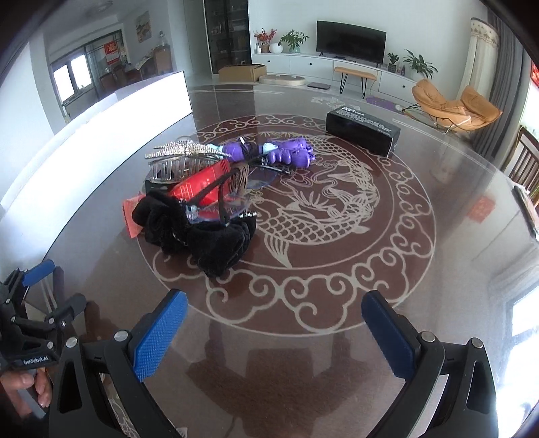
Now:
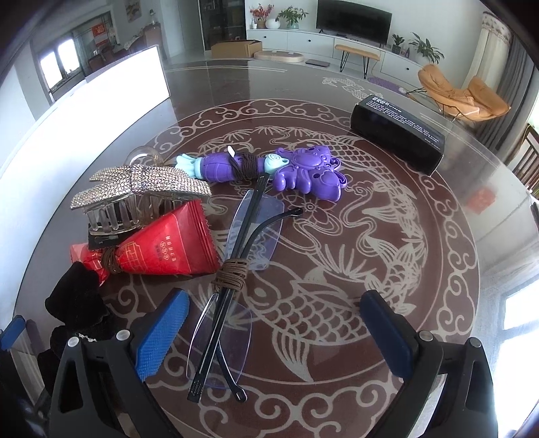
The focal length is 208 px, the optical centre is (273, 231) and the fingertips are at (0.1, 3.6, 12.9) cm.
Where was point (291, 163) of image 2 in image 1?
[279, 147]
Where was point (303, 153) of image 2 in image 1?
[287, 142]
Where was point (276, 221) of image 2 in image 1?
[269, 179]
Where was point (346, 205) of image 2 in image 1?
[316, 172]
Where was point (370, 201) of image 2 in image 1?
[334, 170]
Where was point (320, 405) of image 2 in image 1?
[298, 287]
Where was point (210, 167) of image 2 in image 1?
[229, 149]
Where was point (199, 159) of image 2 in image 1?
[222, 146]
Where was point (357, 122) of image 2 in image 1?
[330, 125]
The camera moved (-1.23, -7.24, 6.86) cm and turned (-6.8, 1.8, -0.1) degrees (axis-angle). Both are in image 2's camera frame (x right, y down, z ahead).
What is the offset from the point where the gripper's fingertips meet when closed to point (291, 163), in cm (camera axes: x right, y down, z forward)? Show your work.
Match in image 1: (279, 147)
Lens distortion: too large to triangulate
Depth by eye ≈ 14.0 cm
Right of the camera ≈ 1.3 cm
Down from the camera ≈ -4.8 cm
Offset = (right, down, depth) - fingertips = (1.3, -4.8, 14.0) - (0.1, 3.6, 12.9) = (1.2, -8.4, 1.1) cm
Would closing now pinch that exact spot? no
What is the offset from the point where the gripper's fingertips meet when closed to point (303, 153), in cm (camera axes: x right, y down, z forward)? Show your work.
Match in image 1: (287, 142)
Lens distortion: too large to triangulate
Depth by eye ≈ 14.4 cm
Right of the camera ≈ 2.2 cm
Down from the camera ≈ -5.7 cm
Offset = (right, down, depth) - fingertips = (2.2, -5.7, 14.4) - (0.1, 3.6, 12.9) = (2.1, -9.3, 1.5) cm
Would closing now pinch that exact spot? no
